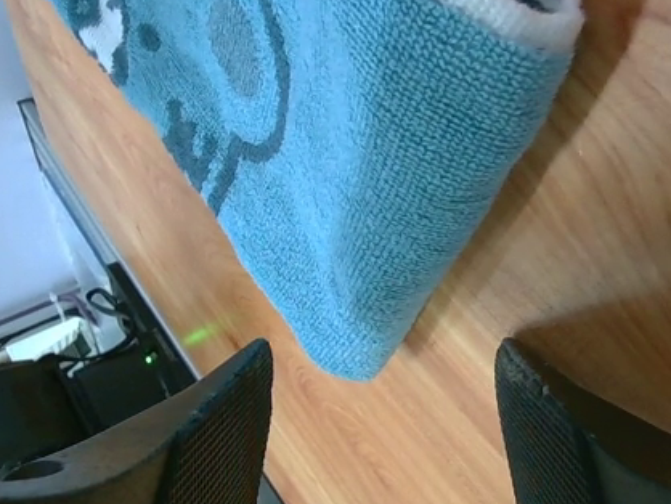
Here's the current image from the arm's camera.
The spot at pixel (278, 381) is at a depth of 305 mm.
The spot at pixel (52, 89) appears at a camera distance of 476 mm.
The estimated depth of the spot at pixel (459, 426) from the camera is 177 mm.
